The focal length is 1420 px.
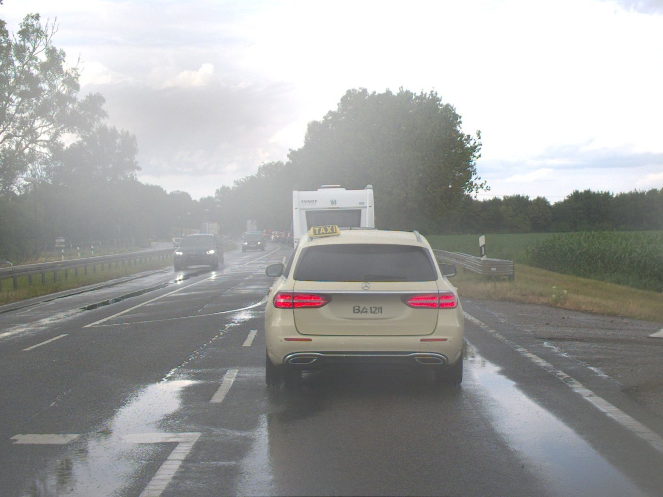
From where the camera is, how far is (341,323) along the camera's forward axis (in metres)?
12.3

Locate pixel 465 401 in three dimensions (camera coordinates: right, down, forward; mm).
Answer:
(1147, 1307, 12189)

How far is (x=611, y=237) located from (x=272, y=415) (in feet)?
161

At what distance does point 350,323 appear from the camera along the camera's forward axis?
1227cm

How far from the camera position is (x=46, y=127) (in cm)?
5787

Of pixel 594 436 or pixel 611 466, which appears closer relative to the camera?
pixel 611 466

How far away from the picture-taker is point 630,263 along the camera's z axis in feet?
170

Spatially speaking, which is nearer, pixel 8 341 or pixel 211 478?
pixel 211 478

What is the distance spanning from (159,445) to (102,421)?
5.03ft

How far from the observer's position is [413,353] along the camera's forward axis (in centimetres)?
1222

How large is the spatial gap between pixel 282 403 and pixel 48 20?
51.5m

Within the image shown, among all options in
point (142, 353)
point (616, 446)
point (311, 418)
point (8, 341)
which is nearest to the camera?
point (616, 446)

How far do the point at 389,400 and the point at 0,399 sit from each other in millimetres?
3564

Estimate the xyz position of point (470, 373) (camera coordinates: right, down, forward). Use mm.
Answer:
(1220, 1090, 12466)

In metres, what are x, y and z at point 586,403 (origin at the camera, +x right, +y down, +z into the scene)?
(2.17, 1.31, 12.08)

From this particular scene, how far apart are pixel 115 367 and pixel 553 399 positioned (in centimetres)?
517

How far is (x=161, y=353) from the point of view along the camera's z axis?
17.4 m

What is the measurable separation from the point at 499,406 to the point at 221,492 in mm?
4449

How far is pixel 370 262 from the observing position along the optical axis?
488 inches

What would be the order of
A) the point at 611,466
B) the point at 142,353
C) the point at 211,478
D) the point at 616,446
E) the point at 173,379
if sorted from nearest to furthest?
the point at 211,478 < the point at 611,466 < the point at 616,446 < the point at 173,379 < the point at 142,353

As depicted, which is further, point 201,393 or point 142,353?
point 142,353

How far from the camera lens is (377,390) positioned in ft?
40.3

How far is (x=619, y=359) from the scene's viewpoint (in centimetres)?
1614
